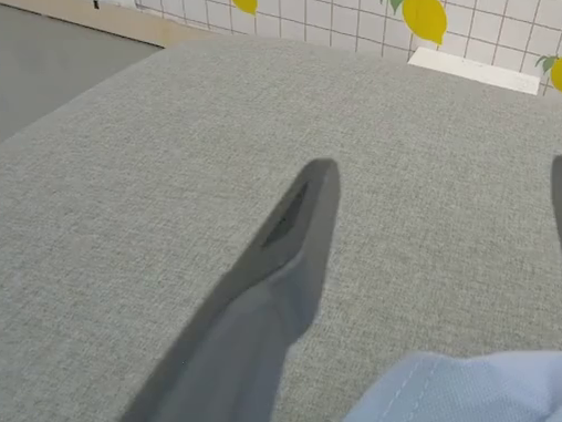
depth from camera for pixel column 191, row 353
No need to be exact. Maybe 0.07 m.
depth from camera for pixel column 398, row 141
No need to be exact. Maybe 0.31 m.
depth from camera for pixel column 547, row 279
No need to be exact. Maybe 0.22 m.
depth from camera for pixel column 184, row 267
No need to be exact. Maybe 0.25 m.
